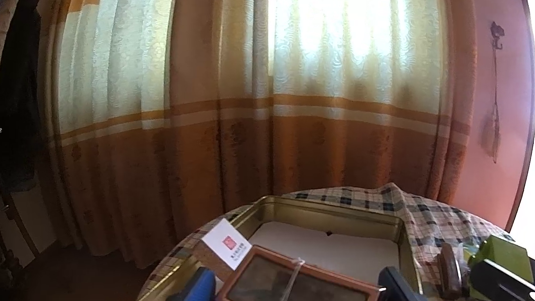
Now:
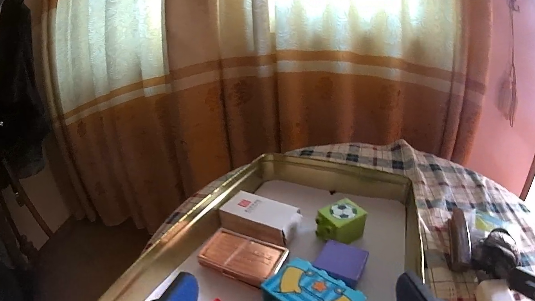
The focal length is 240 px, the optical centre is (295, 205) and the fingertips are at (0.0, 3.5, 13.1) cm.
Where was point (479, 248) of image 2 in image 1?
[467, 276]
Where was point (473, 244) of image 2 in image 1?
[462, 274]
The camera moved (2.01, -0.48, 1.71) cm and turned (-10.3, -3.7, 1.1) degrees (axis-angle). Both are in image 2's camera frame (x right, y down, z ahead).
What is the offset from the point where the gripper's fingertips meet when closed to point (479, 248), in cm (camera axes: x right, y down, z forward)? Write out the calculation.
Match in image 1: (467, 276)
Lens distortion: too large to triangulate
Depth by eye: about 19.2 cm
Right of the camera: about 19.0 cm
Down from the camera: about 4.4 cm
From the fingertips = (right, down, depth) - fingertips = (19.0, 4.4, 19.2) - (0.0, 3.5, 13.1) = (19.0, 0.9, 6.1) cm
Between the fingers? no
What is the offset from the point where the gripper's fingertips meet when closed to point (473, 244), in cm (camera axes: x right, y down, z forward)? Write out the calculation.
Match in image 1: (462, 274)
Lens distortion: too large to triangulate
Depth by eye: about 20.1 cm
Right of the camera: about 18.9 cm
Down from the camera: about 4.1 cm
From the fingertips = (right, down, depth) - fingertips = (18.9, 4.1, 20.1) - (0.0, 3.5, 13.1) = (18.9, 0.6, 7.0) cm
Between the fingers? no
